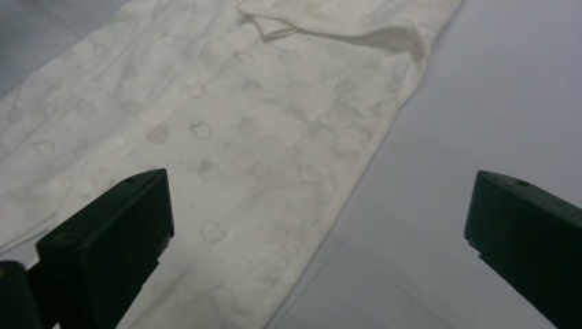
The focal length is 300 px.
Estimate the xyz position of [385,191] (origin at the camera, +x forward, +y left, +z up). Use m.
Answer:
(0.177, -0.056, -0.016)

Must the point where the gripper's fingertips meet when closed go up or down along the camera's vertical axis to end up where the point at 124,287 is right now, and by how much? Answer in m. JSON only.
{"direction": "down", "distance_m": 0.022}

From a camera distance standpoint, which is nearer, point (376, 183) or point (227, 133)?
point (376, 183)

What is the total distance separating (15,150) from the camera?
0.226m

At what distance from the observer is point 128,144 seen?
20.6 centimetres

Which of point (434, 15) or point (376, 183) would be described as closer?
point (376, 183)

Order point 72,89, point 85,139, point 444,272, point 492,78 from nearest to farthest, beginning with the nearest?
1. point 444,272
2. point 492,78
3. point 85,139
4. point 72,89

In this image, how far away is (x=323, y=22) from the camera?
0.773 feet

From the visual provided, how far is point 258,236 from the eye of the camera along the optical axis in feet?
0.568

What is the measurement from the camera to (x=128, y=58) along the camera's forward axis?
0.820 feet

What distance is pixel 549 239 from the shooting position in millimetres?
66

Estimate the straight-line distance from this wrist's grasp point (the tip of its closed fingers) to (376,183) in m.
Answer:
0.080

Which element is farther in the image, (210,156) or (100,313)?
(210,156)

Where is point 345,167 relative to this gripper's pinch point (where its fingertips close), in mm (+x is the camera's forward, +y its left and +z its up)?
(72, -25, 4)

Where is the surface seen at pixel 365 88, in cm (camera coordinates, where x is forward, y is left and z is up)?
(20.7, -5.2, 5.3)

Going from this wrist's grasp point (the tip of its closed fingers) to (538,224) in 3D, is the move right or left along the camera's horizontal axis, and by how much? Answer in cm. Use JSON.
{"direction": "right", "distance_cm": 4.9}

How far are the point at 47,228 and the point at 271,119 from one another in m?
0.163

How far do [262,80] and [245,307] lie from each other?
153mm

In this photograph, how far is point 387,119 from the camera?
0.195m

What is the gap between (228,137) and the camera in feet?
0.672

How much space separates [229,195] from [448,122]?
146 mm

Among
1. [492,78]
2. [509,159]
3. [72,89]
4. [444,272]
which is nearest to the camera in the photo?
[444,272]

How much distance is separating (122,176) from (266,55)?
0.447 feet

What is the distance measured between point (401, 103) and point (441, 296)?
0.388ft

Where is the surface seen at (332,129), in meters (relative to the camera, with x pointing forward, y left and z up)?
(0.196, -0.028, 0.023)

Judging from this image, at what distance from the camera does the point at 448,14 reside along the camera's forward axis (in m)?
0.216

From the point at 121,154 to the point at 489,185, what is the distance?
0.687ft
